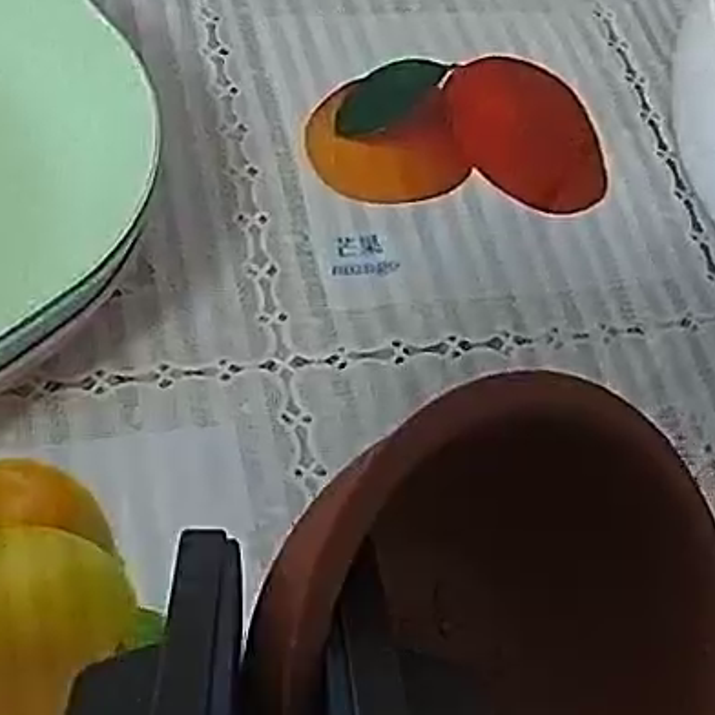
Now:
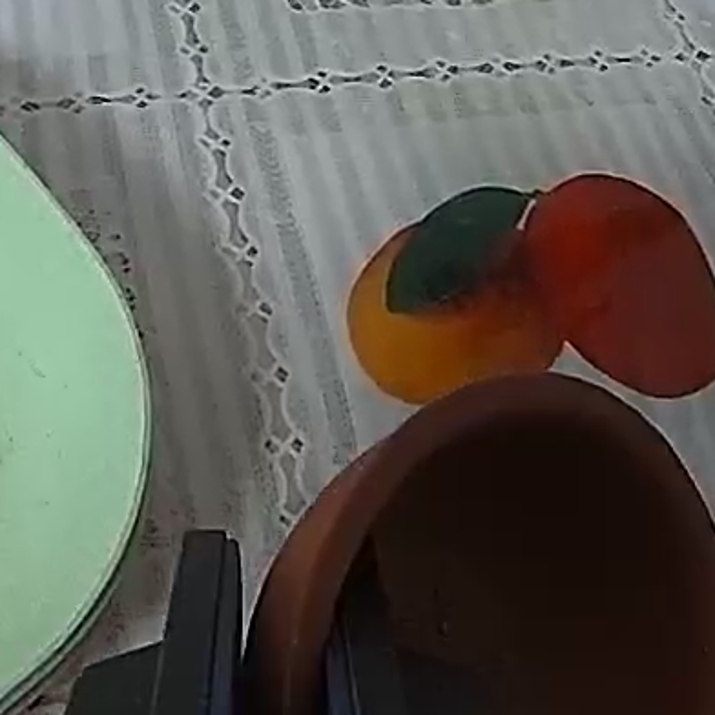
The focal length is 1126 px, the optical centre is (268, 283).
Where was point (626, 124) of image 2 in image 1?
[529, 24]
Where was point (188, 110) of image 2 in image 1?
out of view
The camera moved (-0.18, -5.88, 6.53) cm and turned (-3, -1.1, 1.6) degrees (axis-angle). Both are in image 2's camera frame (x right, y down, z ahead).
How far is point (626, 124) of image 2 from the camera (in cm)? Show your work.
In image 1: (529, 24)
Lens distortion: too large to triangulate
Depth: about 25.0 cm
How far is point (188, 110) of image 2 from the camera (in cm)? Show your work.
In image 1: out of view, so can't triangulate
Depth: about 23.6 cm
